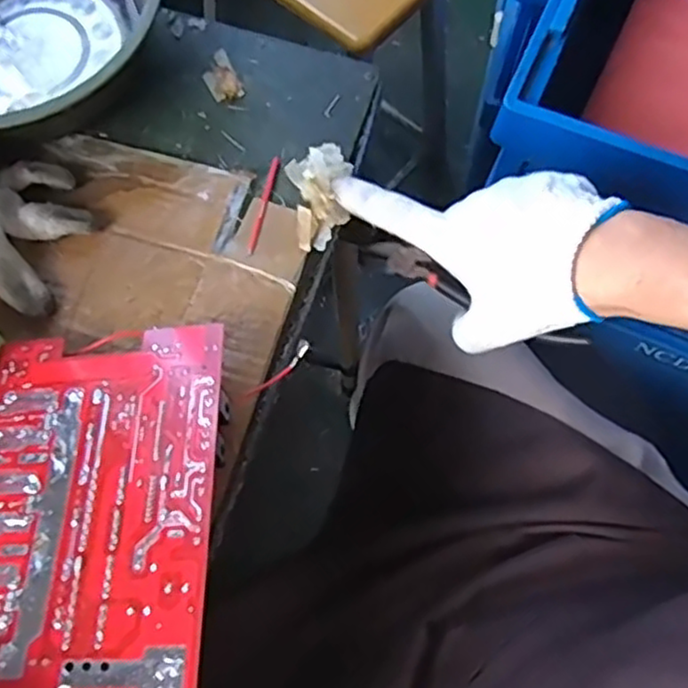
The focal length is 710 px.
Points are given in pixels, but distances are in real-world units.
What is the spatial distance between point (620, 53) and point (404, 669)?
0.568 metres

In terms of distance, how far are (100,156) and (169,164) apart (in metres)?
0.043

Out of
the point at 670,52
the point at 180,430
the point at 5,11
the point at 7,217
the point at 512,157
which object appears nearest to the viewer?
the point at 180,430

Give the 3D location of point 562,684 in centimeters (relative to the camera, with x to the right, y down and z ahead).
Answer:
(8.8, 13.7, 28.4)

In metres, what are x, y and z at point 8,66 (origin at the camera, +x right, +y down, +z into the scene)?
(-0.215, -0.178, 0.452)

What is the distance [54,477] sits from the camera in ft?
1.118

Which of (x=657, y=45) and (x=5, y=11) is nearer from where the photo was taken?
(x=5, y=11)

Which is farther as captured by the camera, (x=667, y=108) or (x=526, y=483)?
(x=667, y=108)

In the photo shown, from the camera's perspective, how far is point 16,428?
0.356 meters

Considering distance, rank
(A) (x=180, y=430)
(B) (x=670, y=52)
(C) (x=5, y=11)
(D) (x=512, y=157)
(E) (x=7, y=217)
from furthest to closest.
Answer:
(B) (x=670, y=52), (D) (x=512, y=157), (C) (x=5, y=11), (E) (x=7, y=217), (A) (x=180, y=430)

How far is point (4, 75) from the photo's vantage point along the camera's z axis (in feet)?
1.479

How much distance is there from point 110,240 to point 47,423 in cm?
12.3

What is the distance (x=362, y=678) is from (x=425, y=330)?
297 millimetres

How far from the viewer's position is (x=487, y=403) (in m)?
0.607

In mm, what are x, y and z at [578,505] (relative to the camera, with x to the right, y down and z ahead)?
(168, 116, 511)

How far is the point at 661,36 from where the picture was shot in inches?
25.83

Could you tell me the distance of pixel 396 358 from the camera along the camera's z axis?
2.252 ft

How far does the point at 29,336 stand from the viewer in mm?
397

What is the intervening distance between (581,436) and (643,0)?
16.50 inches

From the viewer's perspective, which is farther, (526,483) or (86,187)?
(526,483)

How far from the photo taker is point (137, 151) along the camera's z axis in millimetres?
444

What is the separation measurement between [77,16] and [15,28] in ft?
0.131

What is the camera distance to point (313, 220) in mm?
426
